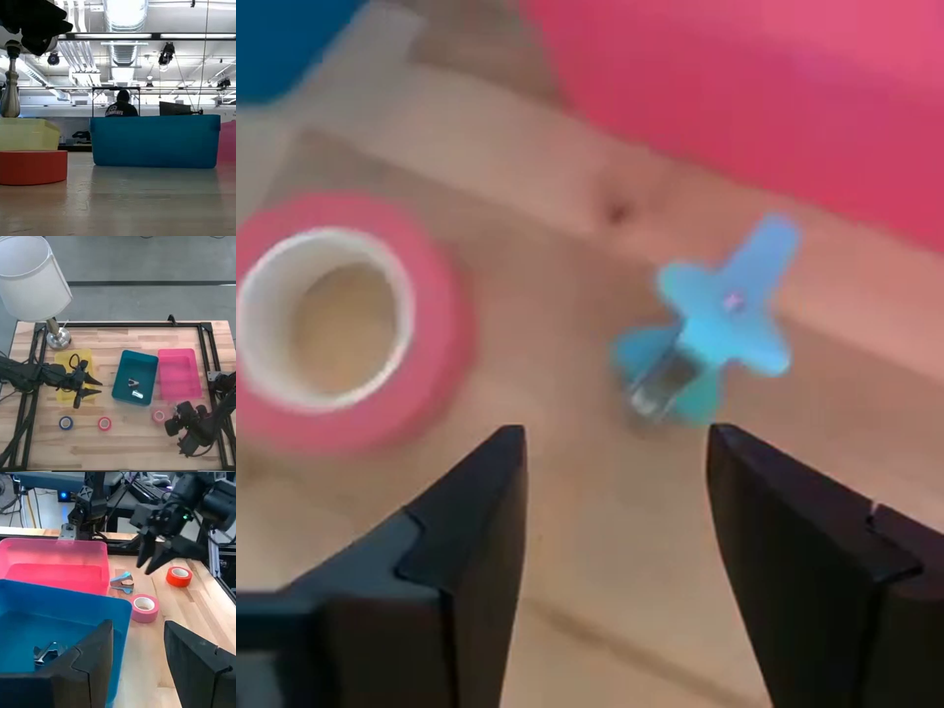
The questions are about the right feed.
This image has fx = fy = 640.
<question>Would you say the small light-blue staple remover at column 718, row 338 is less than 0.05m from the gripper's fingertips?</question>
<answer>Yes.</answer>
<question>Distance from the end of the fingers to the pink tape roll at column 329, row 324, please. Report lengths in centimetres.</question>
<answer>10.5cm.</answer>
